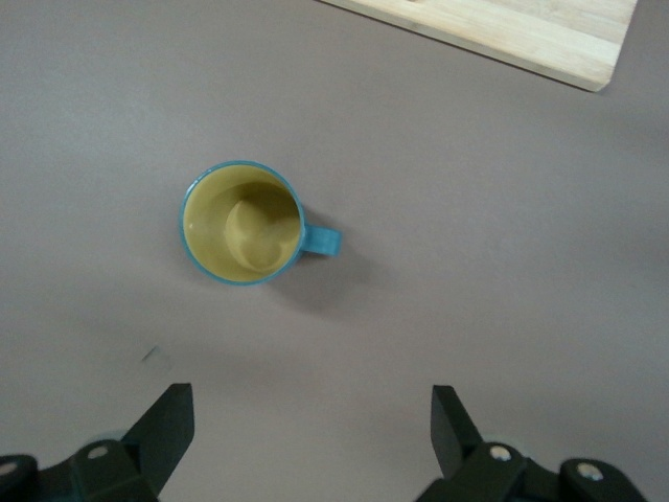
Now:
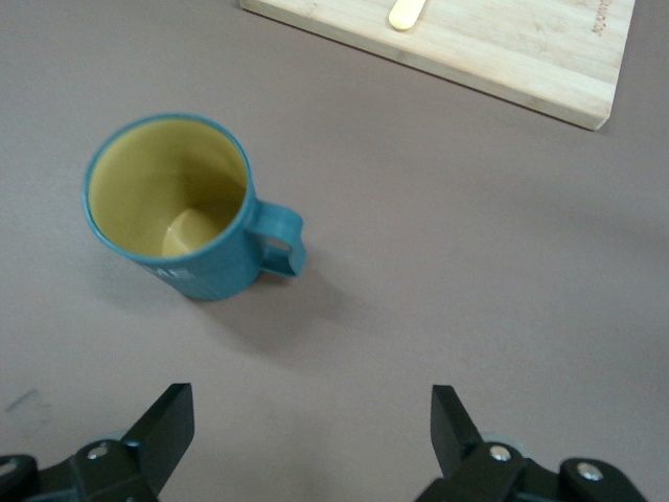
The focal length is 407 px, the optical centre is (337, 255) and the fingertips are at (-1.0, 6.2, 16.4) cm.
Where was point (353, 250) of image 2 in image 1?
[378, 224]
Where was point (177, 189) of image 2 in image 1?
[233, 193]
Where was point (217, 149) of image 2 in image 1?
[264, 175]
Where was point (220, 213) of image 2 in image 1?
[266, 201]
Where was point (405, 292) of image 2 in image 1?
[421, 256]
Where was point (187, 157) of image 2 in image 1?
[241, 178]
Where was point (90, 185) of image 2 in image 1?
[183, 220]
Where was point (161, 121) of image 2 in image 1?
[223, 168]
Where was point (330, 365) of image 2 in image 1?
[364, 318]
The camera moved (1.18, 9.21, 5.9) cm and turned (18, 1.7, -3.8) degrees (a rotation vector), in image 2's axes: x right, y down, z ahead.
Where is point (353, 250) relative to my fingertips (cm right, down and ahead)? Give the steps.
Same point in image 1: (378, 224)
Lens distortion: small
With the camera's turn undone = (378, 224) rotated by (-18, -1.7, 3.8) degrees = (364, 356)
Disparity in y = 356 - 250 = 106 px
Pixels from centre = 356 - 255 = 101 px
Depth = (focal length * move down - pixels from centre * move ahead) / disparity = (407 * 9.21 - 101 * 5.9) / 106 = (3748.47 - 595.9) / 106 = 3152.57 / 106 = 29.7 cm
Right of the camera = (x - centre x) * depth / focal length = (353 - 337) * 29.7 / 407 = 1.2 cm
Down from the camera = (y - centre y) * depth / focal length = (250 - 255) * 29.7 / 407 = -0.4 cm
Offset = (right, down, depth) - fingertips = (1.2, -0.4, 29.7) - (-1.0, 6.2, 16.4) = (2.2, -6.6, 13.3) cm
Between the fingers? no
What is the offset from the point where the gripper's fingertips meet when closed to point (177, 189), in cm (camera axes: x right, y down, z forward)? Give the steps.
Same point in image 1: (233, 193)
Lens distortion: small
With the camera's turn undone = (233, 193) rotated by (-18, -1.7, 3.8) degrees = (220, 315)
Disparity in y = 315 - 189 = 126 px
Pixels from centre = 315 - 255 = 60 px
Depth = (focal length * move down - pixels from centre * move ahead) / disparity = (407 * 9.21 - 60 * 5.9) / 126 = (3748.47 - 354) / 126 = 3394.47 / 126 = 26.9 cm
Right of the camera = (x - centre x) * depth / focal length = (177 - 337) * 26.9 / 407 = -10.6 cm
Down from the camera = (y - centre y) * depth / focal length = (189 - 255) * 26.9 / 407 = -4.4 cm
Offset = (right, down, depth) - fingertips = (-10.6, -4.4, 26.9) - (-1.0, 6.2, 16.4) = (-9.6, -10.6, 10.5) cm
Between the fingers? no
